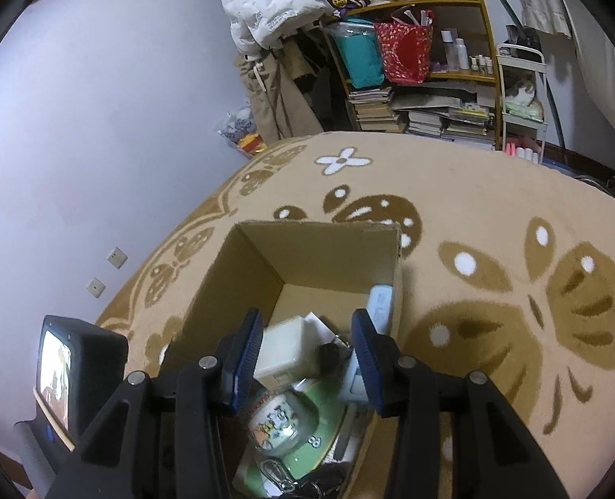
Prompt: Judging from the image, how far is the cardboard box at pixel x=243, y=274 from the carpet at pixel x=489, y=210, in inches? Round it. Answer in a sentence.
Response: distance from the cardboard box at pixel x=243, y=274 to the carpet at pixel x=489, y=210 is roughly 12 inches

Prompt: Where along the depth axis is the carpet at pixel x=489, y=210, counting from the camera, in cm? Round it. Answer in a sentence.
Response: From the lens, the carpet at pixel x=489, y=210 is about 25 centimetres away.

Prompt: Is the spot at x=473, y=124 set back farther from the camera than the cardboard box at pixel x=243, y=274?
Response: yes

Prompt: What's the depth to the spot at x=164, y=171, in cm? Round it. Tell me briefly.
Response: The depth of the spot at x=164, y=171 is 103 centimetres.

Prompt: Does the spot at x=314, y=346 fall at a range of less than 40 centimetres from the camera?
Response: yes

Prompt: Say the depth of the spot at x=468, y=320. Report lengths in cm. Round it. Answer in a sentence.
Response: From the viewpoint of this photo, the spot at x=468, y=320 is 19 centimetres away.

